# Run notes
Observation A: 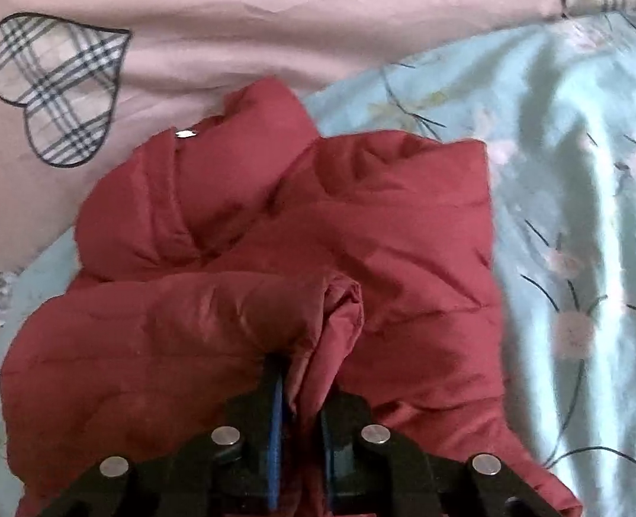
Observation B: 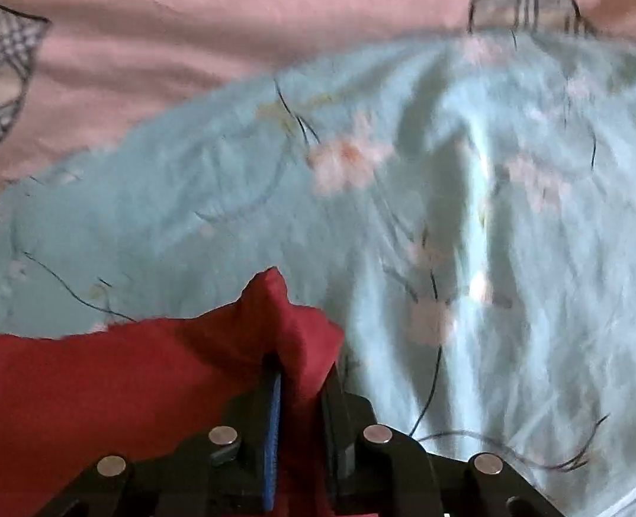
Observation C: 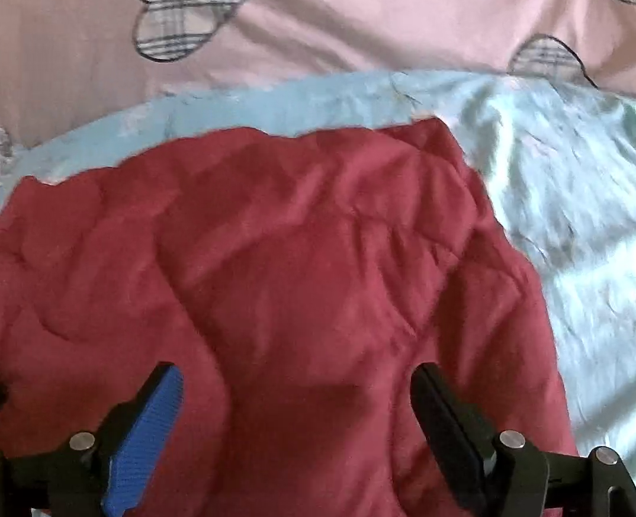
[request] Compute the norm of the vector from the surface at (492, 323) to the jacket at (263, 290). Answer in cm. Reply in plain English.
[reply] Straight-line distance, the surface at (492, 323) to the jacket at (263, 290): 10.0 cm.
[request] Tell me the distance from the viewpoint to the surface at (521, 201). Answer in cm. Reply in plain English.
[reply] The z-distance from the camera to the surface at (521, 201) is 30.7 cm.
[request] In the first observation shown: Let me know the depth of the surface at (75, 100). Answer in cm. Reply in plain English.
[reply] The camera sees the surface at (75, 100) at a depth of 29.1 cm.
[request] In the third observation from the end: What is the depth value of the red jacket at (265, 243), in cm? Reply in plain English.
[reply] The distance between the lens and the red jacket at (265, 243) is 18.7 cm.
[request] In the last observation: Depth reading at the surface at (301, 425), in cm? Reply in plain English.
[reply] The depth of the surface at (301, 425) is 12.0 cm.
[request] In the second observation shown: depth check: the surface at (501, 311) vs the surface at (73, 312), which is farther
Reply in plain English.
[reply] In terms of distance to the camera, between the surface at (501, 311) and the surface at (73, 312) the larger belongs to the surface at (73, 312).
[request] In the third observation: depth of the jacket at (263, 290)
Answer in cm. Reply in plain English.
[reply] The picture puts the jacket at (263, 290) at a depth of 15.6 cm.
